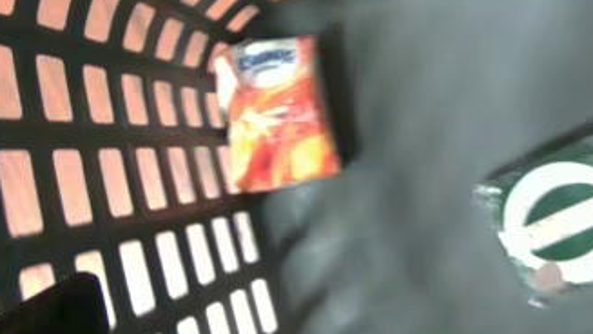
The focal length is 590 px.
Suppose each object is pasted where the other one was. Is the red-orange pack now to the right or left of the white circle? right
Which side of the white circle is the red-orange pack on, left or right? left
